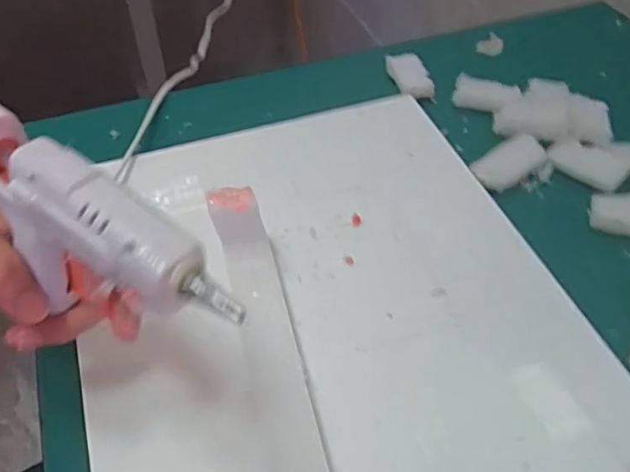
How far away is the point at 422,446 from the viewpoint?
32.0cm

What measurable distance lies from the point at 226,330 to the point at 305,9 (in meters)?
1.36

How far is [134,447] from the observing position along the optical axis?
31.5 centimetres

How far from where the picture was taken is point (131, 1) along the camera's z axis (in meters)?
0.98

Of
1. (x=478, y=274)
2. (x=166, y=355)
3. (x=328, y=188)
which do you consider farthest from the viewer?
(x=328, y=188)

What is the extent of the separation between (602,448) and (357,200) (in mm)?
216

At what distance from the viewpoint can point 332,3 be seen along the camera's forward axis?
1.46 meters

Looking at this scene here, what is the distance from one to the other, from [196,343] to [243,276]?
4.9 centimetres

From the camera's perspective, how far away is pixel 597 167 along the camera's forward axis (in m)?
0.46

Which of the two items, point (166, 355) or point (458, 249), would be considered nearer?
point (166, 355)

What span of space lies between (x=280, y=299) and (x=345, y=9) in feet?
4.08

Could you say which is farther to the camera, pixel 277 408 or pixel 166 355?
pixel 166 355

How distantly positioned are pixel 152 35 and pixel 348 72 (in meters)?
0.62

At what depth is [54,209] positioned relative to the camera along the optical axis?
197mm

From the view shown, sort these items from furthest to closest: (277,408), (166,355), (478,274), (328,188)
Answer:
(328,188) > (478,274) > (166,355) > (277,408)

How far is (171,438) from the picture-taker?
1.037ft

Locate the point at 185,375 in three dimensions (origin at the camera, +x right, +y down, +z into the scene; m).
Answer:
(-0.075, 0.080, 0.335)

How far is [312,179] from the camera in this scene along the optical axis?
45.5 centimetres

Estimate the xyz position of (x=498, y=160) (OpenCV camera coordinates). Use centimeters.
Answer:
(13.9, -5.8, 45.9)

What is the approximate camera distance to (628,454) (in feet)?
1.03

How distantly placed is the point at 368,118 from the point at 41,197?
335 mm

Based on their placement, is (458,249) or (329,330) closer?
(329,330)

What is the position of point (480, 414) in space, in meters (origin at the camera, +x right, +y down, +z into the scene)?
(0.091, 0.098, 0.330)
